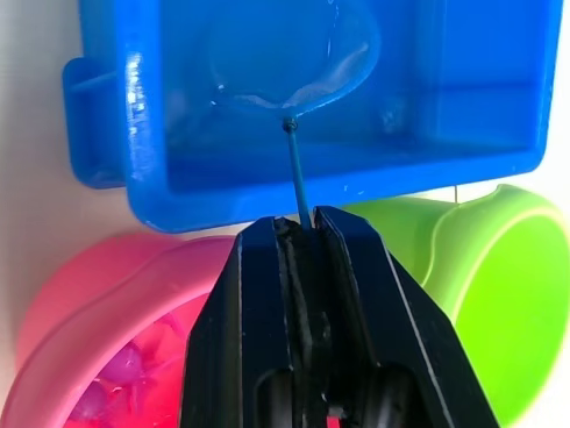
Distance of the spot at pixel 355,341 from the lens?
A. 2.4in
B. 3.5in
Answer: A.
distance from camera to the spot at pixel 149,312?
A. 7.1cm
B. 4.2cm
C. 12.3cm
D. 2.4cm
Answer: C.
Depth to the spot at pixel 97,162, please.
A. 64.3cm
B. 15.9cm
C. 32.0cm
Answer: B.
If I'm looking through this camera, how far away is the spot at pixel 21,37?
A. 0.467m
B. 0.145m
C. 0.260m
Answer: B.
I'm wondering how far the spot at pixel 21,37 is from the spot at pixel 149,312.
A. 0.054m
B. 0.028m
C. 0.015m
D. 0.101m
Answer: D.
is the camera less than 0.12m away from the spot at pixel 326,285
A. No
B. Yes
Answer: B.
